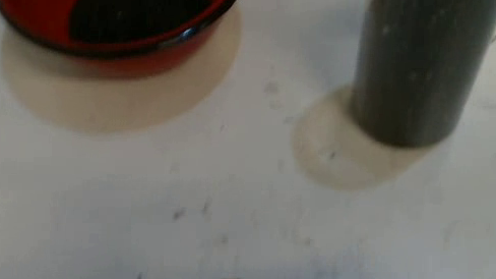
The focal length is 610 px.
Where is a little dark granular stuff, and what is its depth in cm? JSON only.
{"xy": [431, 19], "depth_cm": 27.4}
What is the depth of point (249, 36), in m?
0.406
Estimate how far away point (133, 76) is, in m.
0.396
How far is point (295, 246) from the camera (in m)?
0.331
